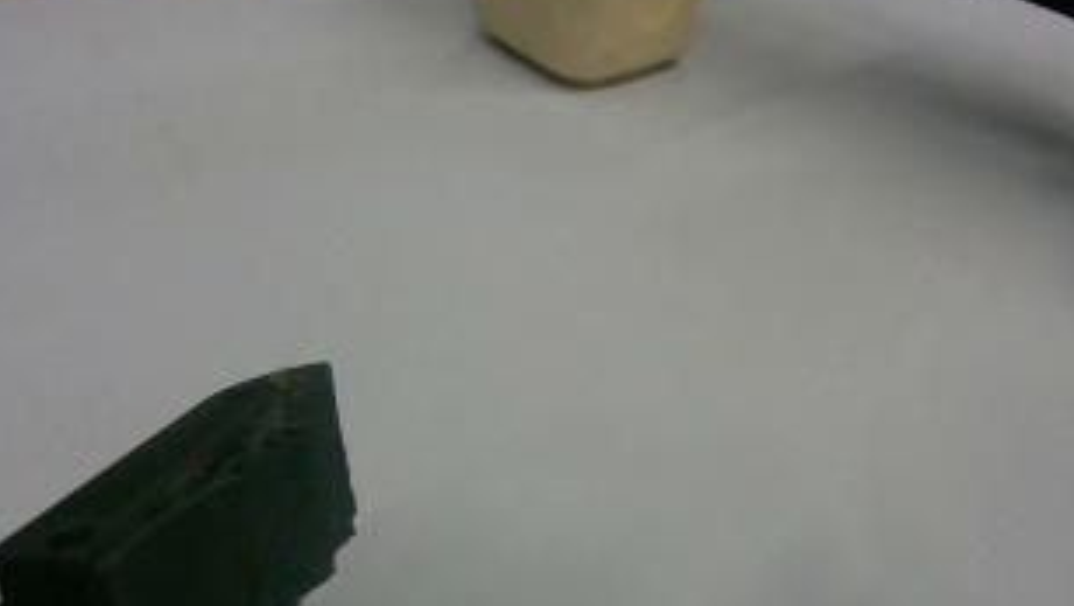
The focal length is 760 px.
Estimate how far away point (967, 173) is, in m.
0.33
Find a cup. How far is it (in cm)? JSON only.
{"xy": [592, 8], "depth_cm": 30.2}
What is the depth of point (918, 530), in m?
0.19
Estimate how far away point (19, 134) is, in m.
0.25
